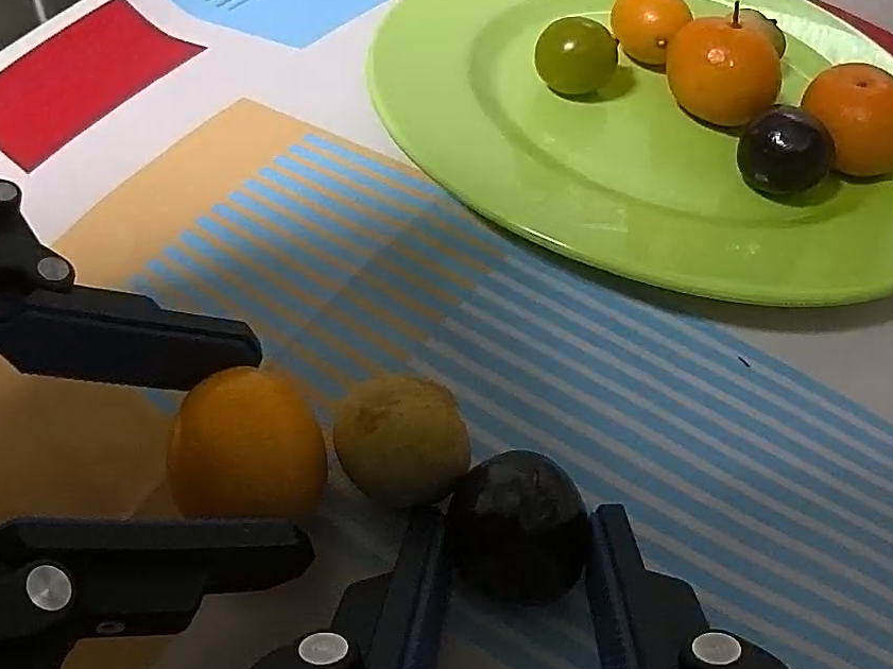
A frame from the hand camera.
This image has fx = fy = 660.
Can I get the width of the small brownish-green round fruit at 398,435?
Roughly 1.0 inches
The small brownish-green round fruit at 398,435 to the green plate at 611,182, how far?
Roughly 4.3 inches
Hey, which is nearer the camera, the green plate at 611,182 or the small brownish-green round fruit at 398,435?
The small brownish-green round fruit
